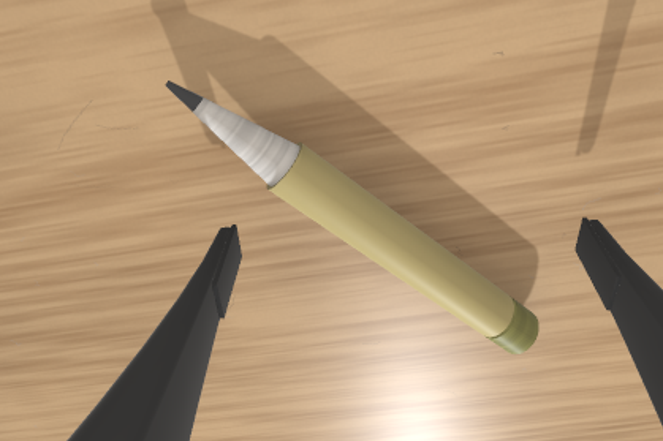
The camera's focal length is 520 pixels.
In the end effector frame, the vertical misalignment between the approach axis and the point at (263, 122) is one inch up.
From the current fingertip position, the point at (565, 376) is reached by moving two inches to the right, three inches down and zero inches forward.
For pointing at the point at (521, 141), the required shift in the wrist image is up.
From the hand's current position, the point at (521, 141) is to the right.
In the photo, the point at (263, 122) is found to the left of the gripper.
